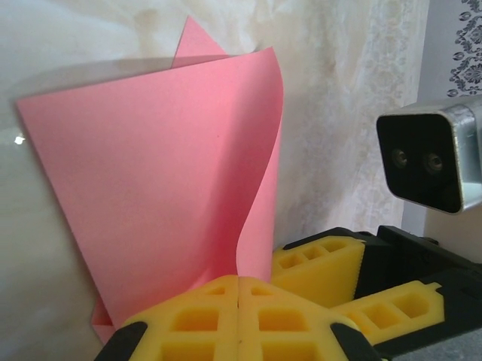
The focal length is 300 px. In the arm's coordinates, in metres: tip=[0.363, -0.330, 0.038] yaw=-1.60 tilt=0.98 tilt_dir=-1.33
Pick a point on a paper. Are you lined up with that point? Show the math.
Paper: at (160, 161)
Spot straight below the gripper: (203, 276)
Offset right in the image: about -0.013 m
Offset up in the image: about 0.041 m
Image right, in the arm's axes = (cos(yaw), sin(yaw)) = (cos(-1.60), sin(-1.60)) = (-0.029, -1.000)
Image up, in the arm's axes = (-sin(yaw), cos(yaw)) = (1.000, -0.029)
Move = offset right * image right + offset up * image up = -0.013 * (-0.029, -1.000) + 0.041 * (1.000, -0.029) = (0.041, 0.012) m
Goal = tip + move = (0.363, -0.330) + (0.041, 0.012) = (0.404, -0.318) m
Length of the move = sqrt(0.041^2 + 0.012^2) = 0.043 m
Lined up (within 0.02 m)? 0.043 >= 0.02, so no
